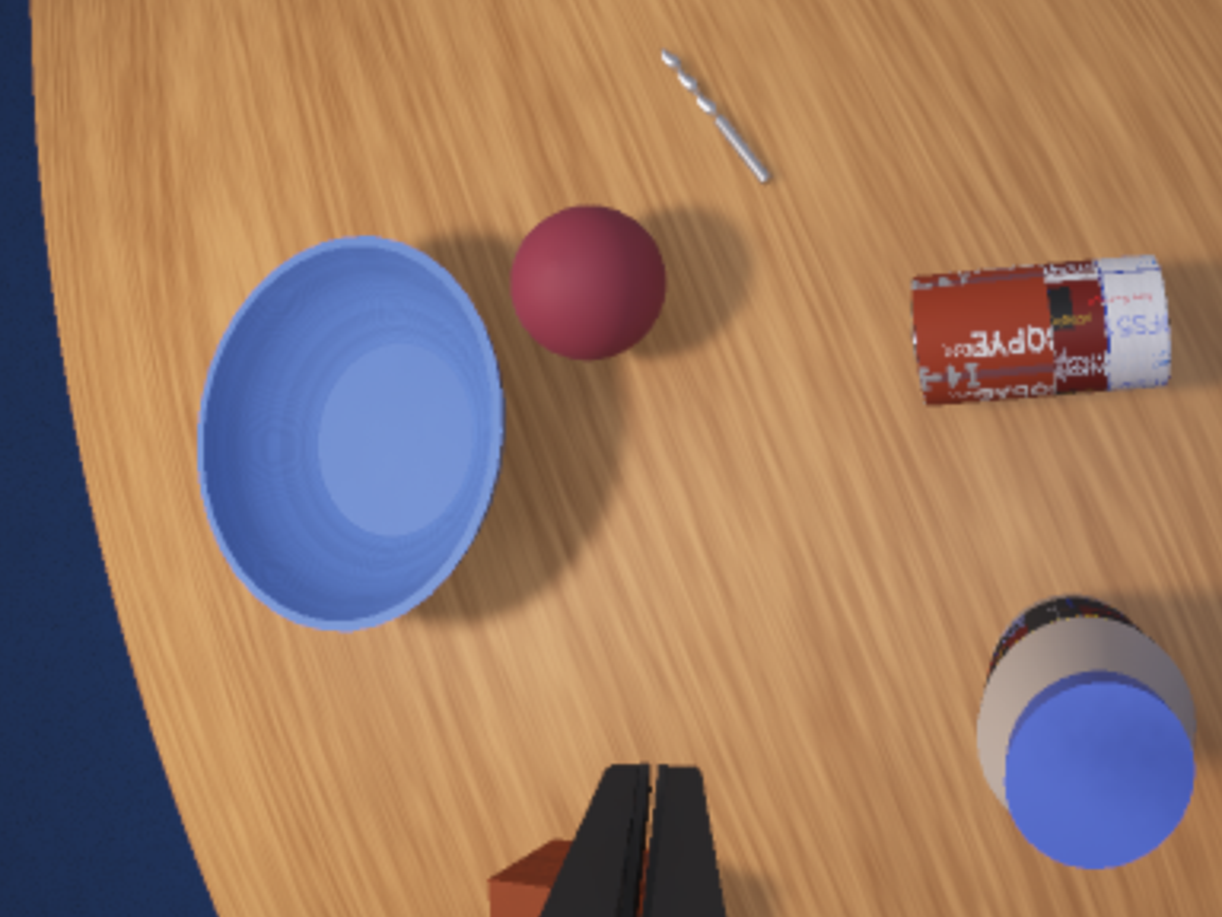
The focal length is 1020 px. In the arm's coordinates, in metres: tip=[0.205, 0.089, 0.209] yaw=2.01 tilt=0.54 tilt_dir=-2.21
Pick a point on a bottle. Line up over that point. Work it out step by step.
Bottle: pixel (1089, 733)
Going straight down, the gripper lands at: (865, 635)
Error right in the picture ~ 0.052 m
Error up in the picture ~ -0.002 m
Picture right, in the arm's axes = (cos(yaw), sin(yaw)) = (cos(2.01), sin(2.01)) = (-0.425, 0.905)
Picture up, in the arm's axes = (-sin(yaw), cos(yaw)) = (-0.905, -0.425)
Move = error right * picture right + error up * picture up = 0.052 * (-0.425, 0.905) + (-0.002) * (-0.905, -0.425) = (-0.020, 0.048) m
Goal = tip + move = (0.205, 0.089) + (-0.020, 0.048) = (0.185, 0.137) m
Length of the move = sqrt((-0.020)**2 + 0.048**2) = 0.052 m
Lined up already (within 0.02 m)? 0.052 >= 0.02, so no
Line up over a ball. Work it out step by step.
Ball: pixel (587, 281)
Going straight down, the gripper lands at: (865, 635)
Error right in the picture ~ -0.064 m
Error up in the picture ~ 0.090 m
Picture right, in the arm's axes = (cos(yaw), sin(yaw)) = (cos(2.01), sin(2.01)) = (-0.425, 0.905)
Picture up, in the arm's axes = (-sin(yaw), cos(yaw)) = (-0.905, -0.425)
Move = error right * picture right + error up * picture up = -0.064 * (-0.425, 0.905) + 0.090 * (-0.905, -0.425) = (-0.054, -0.096) m
Goal = tip + move = (0.205, 0.089) + (-0.054, -0.096) = (0.151, -0.007) m
Length of the move = sqrt((-0.054)**2 + (-0.096)**2) = 0.110 m
Lined up already (within 0.02 m)? 0.110 >= 0.02, so no
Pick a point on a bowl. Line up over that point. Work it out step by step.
Bowl: pixel (351, 434)
Going straight down, the gripper lands at: (865, 635)
Error right in the picture ~ -0.166 m
Error up in the picture ~ 0.057 m
Picture right, in the arm's axes = (cos(yaw), sin(yaw)) = (cos(2.01), sin(2.01)) = (-0.425, 0.905)
Picture up, in the arm's axes = (-sin(yaw), cos(yaw)) = (-0.905, -0.425)
Move = error right * picture right + error up * picture up = -0.166 * (-0.425, 0.905) + 0.057 * (-0.905, -0.425) = (0.019, -0.174) m
Goal = tip + move = (0.205, 0.089) + (0.019, -0.174) = (0.224, -0.085) m
Length of the move = sqrt(0.019**2 + (-0.174)**2) = 0.175 m
Lined up already (within 0.02 m)? 0.175 >= 0.02, so no
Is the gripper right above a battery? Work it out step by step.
Battery: pixel (1042, 329)
Going straight down, the gripper lands at: (865, 635)
Error right in the picture ~ 0.046 m
Error up in the picture ~ 0.074 m
Picture right, in the arm's axes = (cos(yaw), sin(yaw)) = (cos(2.01), sin(2.01)) = (-0.425, 0.905)
Picture up, in the arm's axes = (-sin(yaw), cos(yaw)) = (-0.905, -0.425)
Move = error right * picture right + error up * picture up = 0.046 * (-0.425, 0.905) + 0.074 * (-0.905, -0.425) = (-0.087, 0.010) m
Goal = tip + move = (0.205, 0.089) + (-0.087, 0.010) = (0.118, 0.099) m
Length of the move = sqrt((-0.087)**2 + 0.010**2) = 0.088 m
Lined up (within 0.02 m)? 0.088 >= 0.02, so no
